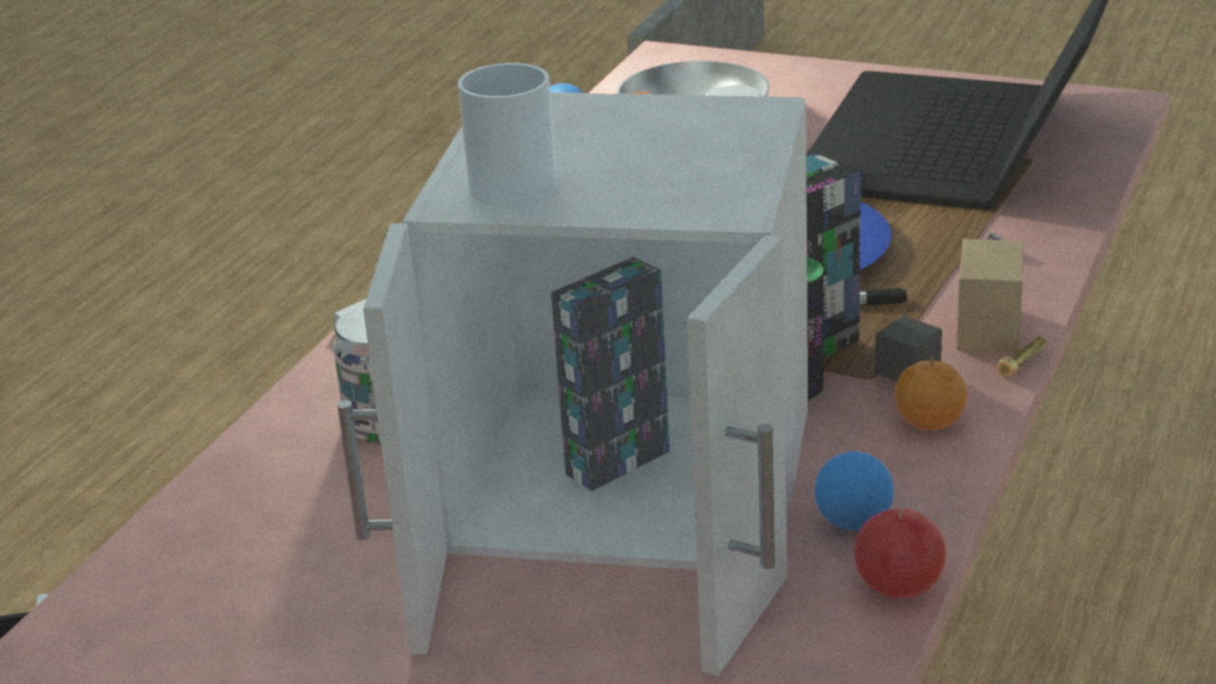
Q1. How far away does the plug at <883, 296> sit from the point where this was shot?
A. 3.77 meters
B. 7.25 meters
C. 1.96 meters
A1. C

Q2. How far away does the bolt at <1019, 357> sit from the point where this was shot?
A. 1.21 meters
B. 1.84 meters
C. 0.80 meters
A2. B

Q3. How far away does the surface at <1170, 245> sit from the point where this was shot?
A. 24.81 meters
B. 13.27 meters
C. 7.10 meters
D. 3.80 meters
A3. D

